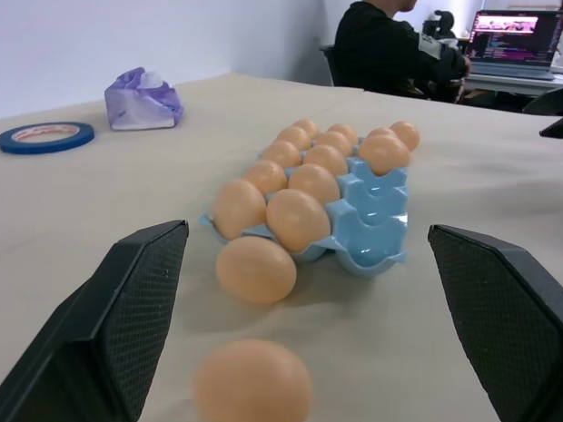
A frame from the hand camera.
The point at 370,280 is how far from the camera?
0.233 m.

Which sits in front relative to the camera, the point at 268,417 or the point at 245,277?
The point at 268,417.

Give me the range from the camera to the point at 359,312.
0.206 m.

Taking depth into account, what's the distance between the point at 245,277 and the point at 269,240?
0.039 m.

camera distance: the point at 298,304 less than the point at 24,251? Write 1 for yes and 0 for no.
1

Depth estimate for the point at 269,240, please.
0.236 m.

